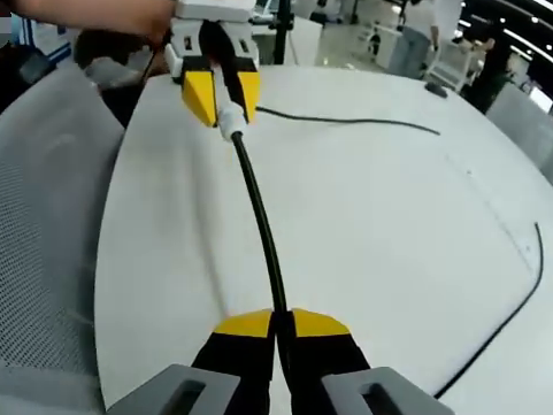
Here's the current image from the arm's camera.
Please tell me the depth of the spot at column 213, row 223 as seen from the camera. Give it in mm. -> ~246 mm
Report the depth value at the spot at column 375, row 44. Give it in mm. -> ~3624 mm
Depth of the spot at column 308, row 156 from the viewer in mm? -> ~334 mm
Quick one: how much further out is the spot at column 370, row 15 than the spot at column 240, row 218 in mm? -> ~3627 mm
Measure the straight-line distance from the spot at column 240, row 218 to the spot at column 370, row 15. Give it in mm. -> ~5993 mm
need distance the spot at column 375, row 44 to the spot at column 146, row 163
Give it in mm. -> ~4966 mm
